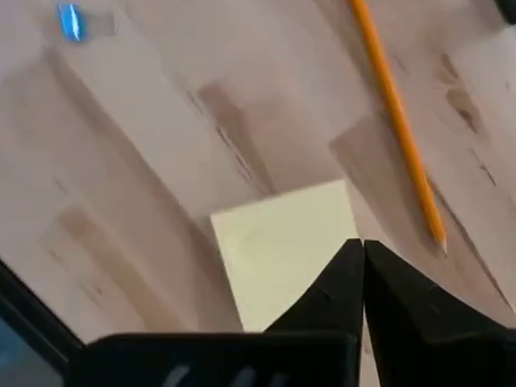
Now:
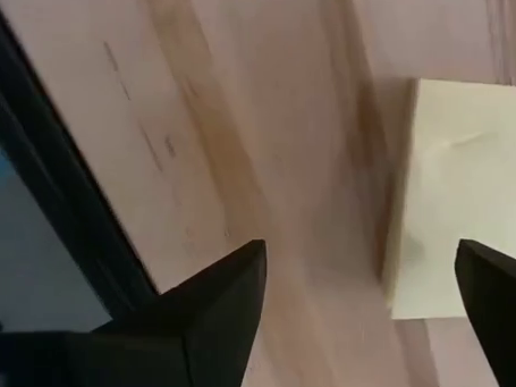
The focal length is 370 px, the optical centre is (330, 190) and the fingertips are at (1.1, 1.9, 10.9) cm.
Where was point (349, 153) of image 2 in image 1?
[199, 264]
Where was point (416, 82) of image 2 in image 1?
[209, 217]
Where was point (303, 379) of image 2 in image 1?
out of view
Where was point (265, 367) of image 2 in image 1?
out of view
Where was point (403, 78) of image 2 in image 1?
[205, 216]
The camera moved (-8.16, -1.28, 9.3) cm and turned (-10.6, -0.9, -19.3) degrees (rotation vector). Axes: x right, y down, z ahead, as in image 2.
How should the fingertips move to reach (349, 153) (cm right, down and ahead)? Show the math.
Match in image 1: (199, 264)
Lens distortion: small
With the camera's turn undone = (199, 264) rotated by (10.6, 0.9, 19.3) degrees = (201, 150)
Disparity in x = 201 - 349 = -148 px
Pixels from centre = 201 - 330 = -129 px
Depth = (focal length × move right - pixels from centre × move ahead) / disparity = (370 × (-8.16) - (-129) × 9.3) / (-148) = (-3019.2 - (-1199.7)) / (-148) = -1819.5 / (-148) = 12.3 cm
Right of the camera = (x - centre x) × depth / focal length = (349 - 330) × 12.3 / 370 = 0.6 cm
Down from the camera = (y - centre y) × depth / focal length = (153 - 190) × 12.3 / 370 = -1.2 cm
Offset = (right, down, depth) - fingertips = (0.6, -1.2, 12.3) - (1.1, 1.9, 10.9) = (-0.5, -3.1, 1.4) cm
Would closing now pinch that exact spot? no
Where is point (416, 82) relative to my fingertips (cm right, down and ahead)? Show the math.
Match in image 1: (209, 217)
Lens distortion: small
With the camera's turn undone = (209, 217) rotated by (10.6, 0.9, 19.3) degrees = (223, 109)
Disparity in x = 223 - 416 = -193 px
Pixels from centre = 223 - 330 = -107 px
Depth = (focal length × move right - pixels from centre × move ahead) / disparity = (370 × (-8.16) - (-107) × 9.3) / (-193) = (-3019.2 - (-995.1)) / (-193) = -2024.1 / (-193) = 10.5 cm
Right of the camera = (x - centre x) × depth / focal length = (416 - 330) × 10.5 / 370 = 2.4 cm
Down from the camera = (y - centre y) × depth / focal length = (82 - 190) × 10.5 / 370 = -3.1 cm
Offset = (right, down, depth) - fingertips = (2.4, -3.1, 10.5) - (1.1, 1.9, 10.9) = (1.3, -5.0, -0.4) cm
Would closing now pinch that exact spot? no
